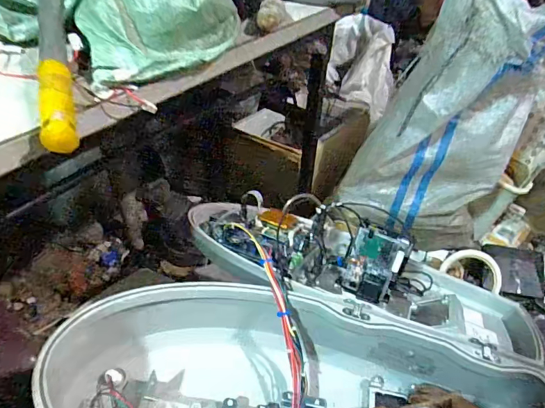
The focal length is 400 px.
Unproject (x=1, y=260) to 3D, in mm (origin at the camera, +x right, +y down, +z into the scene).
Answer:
(-708, 156, 1090)

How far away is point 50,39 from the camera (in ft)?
1.534

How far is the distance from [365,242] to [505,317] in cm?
29.4

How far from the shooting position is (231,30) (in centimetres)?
57.3

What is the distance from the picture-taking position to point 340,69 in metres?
1.533

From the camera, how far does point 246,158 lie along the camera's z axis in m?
1.195

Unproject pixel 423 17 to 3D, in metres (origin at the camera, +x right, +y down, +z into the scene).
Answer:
(0.536, -0.647, 1.453)

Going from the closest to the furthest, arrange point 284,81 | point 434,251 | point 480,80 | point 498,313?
1. point 498,313
2. point 480,80
3. point 284,81
4. point 434,251

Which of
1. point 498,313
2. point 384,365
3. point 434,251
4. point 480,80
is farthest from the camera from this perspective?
point 434,251

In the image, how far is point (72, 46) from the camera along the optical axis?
1.579ft

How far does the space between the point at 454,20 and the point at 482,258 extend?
1.816 ft

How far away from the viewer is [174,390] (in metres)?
0.526

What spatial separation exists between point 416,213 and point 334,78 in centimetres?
64.4

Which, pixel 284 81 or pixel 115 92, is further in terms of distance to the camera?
pixel 284 81

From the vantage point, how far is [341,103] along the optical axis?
1.438m

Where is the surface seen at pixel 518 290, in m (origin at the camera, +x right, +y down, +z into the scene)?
(0.726, 0.256, 1.088)

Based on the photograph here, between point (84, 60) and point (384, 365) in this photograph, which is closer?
point (84, 60)

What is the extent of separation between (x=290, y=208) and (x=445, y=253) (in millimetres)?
487

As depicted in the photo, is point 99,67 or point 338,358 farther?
point 338,358

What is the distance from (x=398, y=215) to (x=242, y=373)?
0.664m

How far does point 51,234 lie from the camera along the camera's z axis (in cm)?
115.1

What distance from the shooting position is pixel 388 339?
52.2 cm

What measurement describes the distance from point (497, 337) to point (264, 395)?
1.230 ft
